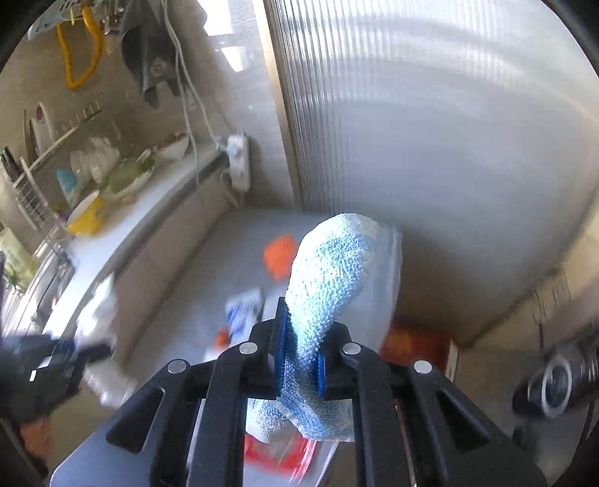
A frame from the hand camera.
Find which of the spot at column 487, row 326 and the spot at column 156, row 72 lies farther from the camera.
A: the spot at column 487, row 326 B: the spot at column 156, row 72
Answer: A
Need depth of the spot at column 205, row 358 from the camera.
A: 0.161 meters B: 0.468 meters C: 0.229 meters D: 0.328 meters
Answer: D
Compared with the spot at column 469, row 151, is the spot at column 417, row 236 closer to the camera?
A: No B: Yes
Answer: A
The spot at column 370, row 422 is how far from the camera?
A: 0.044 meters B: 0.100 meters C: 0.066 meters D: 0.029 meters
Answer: A
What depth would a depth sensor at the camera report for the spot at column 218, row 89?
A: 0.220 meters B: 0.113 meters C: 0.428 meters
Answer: C
